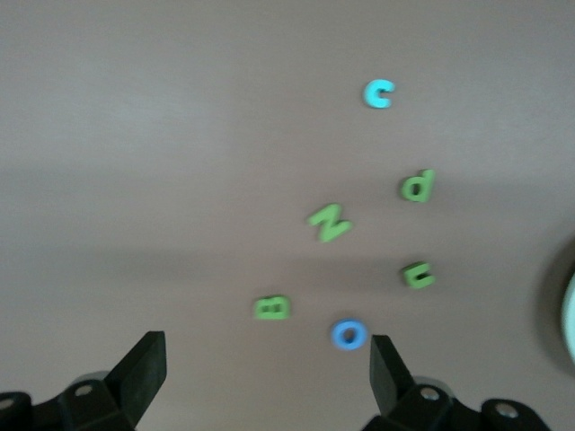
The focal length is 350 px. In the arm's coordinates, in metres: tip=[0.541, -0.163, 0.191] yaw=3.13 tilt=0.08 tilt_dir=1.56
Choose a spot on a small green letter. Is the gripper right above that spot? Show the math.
Small green letter: at (418, 278)
Where the gripper would land: (280, 249)
Offset right in the image ≈ 0.141 m
Offset up in the image ≈ -0.032 m
Image right, in the arm's axes = (cos(yaw), sin(yaw)) = (cos(3.13), sin(3.13)) = (-1.000, 0.012)
Image up, in the arm's axes = (-sin(yaw), cos(yaw)) = (-0.012, -1.000)
Move = offset right * image right + offset up * image up = 0.141 * (-1.000, 0.012) + (-0.032) * (-0.012, -1.000) = (-0.141, 0.034) m
Target = tip + move = (0.541, -0.163) + (-0.141, 0.034) = (0.400, -0.129) m
Distance to move = sqrt((-0.141)^2 + 0.034^2) = 0.145 m
Lined up (within 0.02 m)? 0.145 >= 0.02, so no
